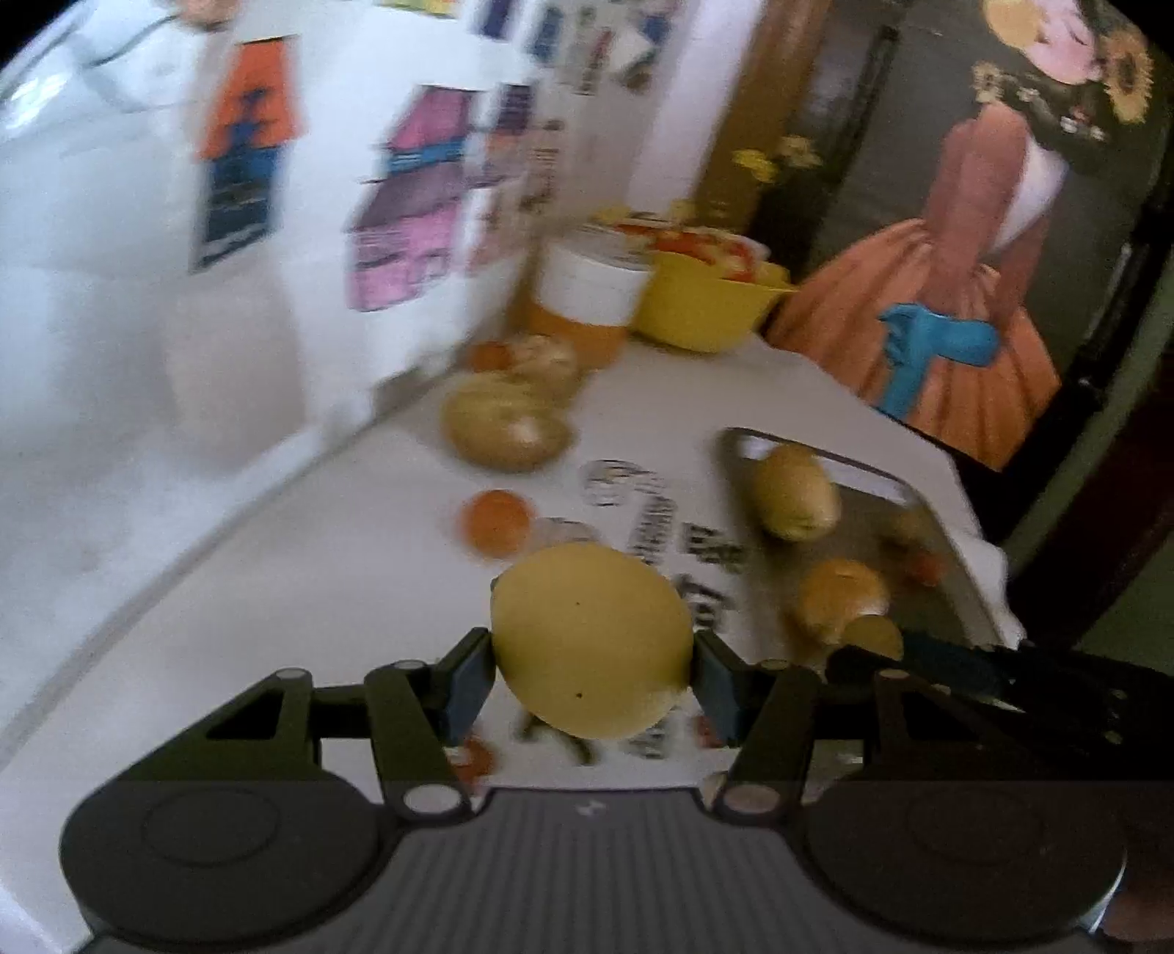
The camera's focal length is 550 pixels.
### Report the depth value at the yellow bowl @ (695,310).
1) 265 millimeters
2) 453 millimeters
3) 154 millimeters
4) 777 millimeters
2

### I need to know which of the large yellow fruit @ (593,634) and the pale round fruit @ (797,501) is farther from the camera.
1) the pale round fruit
2) the large yellow fruit
1

### How wide should I open the fingers to get around the large yellow fruit @ (593,634)?
1) 26 millimeters
2) 52 millimeters
2

